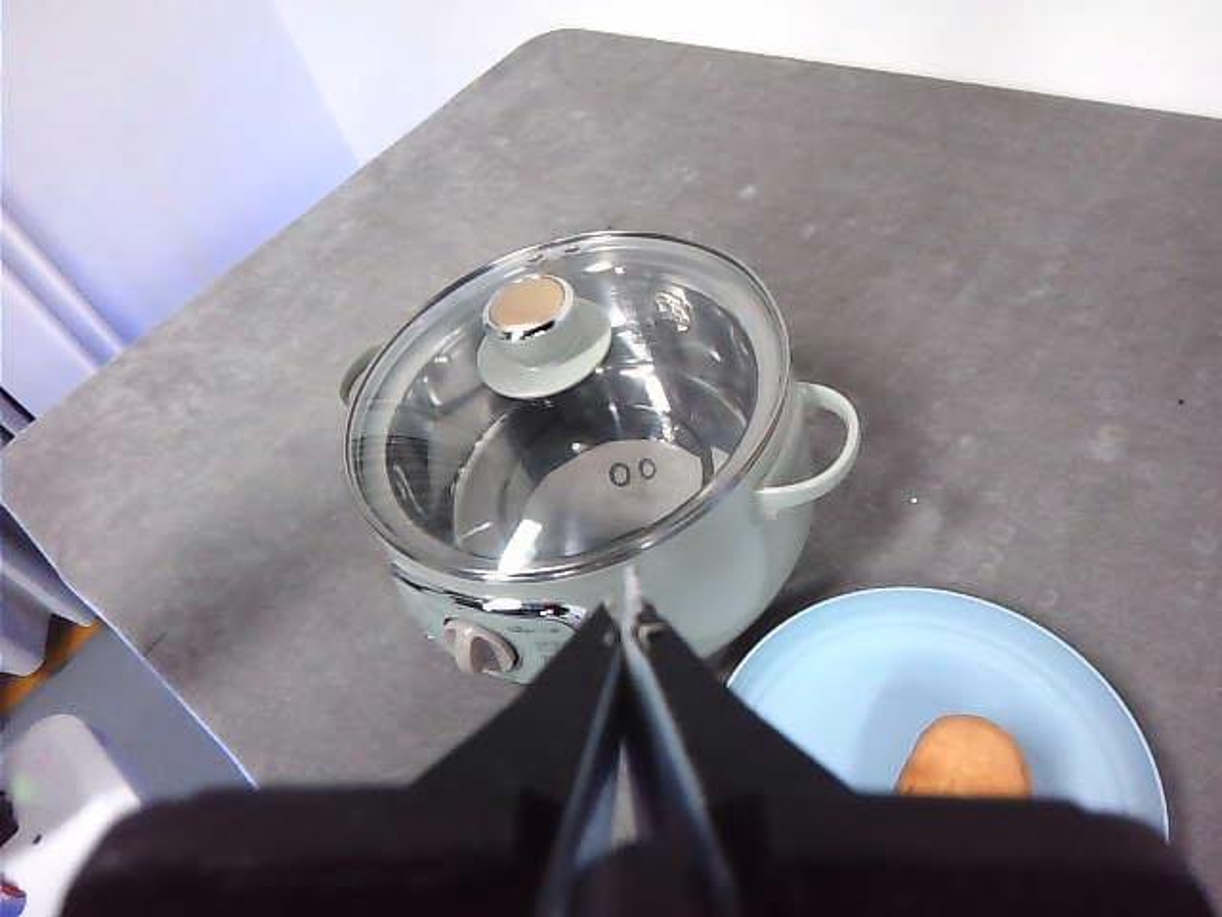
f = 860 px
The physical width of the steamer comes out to 23.4 centimetres.
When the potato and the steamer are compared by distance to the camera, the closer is the potato.
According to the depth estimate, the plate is 44.6 centimetres from the camera.
